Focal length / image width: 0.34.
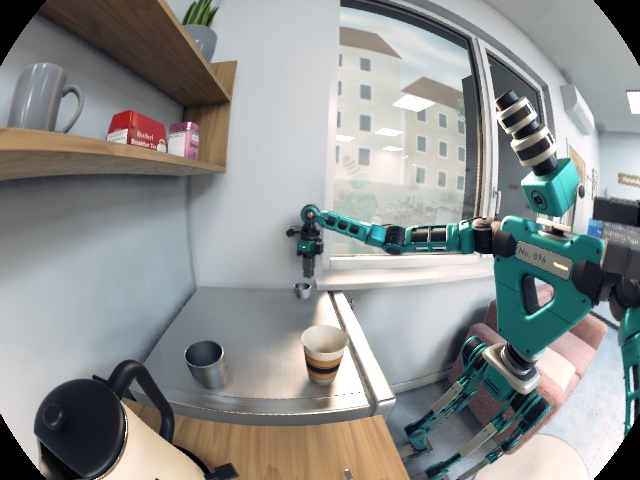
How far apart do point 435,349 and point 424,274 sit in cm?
58.8

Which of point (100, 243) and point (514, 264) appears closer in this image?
point (100, 243)

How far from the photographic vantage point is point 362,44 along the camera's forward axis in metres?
2.092

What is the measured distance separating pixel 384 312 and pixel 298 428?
76.4cm

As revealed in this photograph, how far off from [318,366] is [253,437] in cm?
18.3

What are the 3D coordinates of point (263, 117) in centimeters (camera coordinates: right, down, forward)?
(-20.6, -44.6, 69.5)

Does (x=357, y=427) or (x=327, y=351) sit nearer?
(x=357, y=427)

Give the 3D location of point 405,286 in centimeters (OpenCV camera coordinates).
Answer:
(39.5, 21.5, 94.6)

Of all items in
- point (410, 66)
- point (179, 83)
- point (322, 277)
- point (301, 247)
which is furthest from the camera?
point (410, 66)

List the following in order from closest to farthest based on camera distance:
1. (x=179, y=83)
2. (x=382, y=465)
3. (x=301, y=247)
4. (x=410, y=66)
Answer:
(x=382, y=465)
(x=179, y=83)
(x=301, y=247)
(x=410, y=66)

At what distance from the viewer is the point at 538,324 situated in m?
0.276

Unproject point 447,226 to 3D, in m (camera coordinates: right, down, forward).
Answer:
(0.381, -0.040, 0.579)

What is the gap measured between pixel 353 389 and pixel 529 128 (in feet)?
2.062

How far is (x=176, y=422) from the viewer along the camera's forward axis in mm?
235

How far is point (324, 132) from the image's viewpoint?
740 mm

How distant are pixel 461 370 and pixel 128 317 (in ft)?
4.968

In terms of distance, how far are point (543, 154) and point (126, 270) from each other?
914 mm

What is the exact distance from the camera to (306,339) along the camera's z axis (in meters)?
0.410

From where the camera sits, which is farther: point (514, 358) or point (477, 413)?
point (477, 413)

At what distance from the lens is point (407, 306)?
3.206ft

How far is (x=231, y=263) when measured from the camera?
80.9cm

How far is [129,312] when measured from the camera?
0.364 m

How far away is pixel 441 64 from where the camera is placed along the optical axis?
225.8cm
